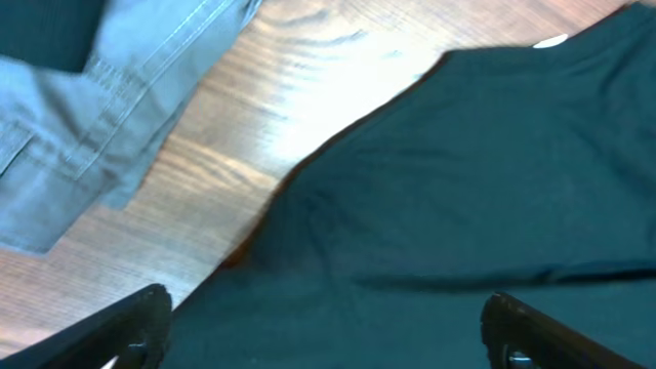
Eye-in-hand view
Question: How much left-right adjustment before the fingers are lined up with the grey garment at 87,122?
[A] right by 11.7 cm
[B] left by 11.7 cm
Answer: [B] left by 11.7 cm

Question: wrist view, fingers at the grey garment at 87,122, up or down?
[A] up
[B] down
Answer: [A] up

Question: Compared with the jaws, is the black fabric at 479,194 on the left or the right?
[A] right
[B] left
Answer: [A] right

Question: Robot, how far forward along the tool axis is the grey garment at 87,122 from your fingertips?
[A] 8.7 cm
[B] 27.7 cm
[C] 12.8 cm
[D] 18.8 cm
Answer: [A] 8.7 cm

Question: Looking down the gripper's axis, how far ahead of the tips is the black fabric at 479,194?
[A] 17.6 cm
[B] 37.5 cm
[C] 25.7 cm
Answer: [A] 17.6 cm

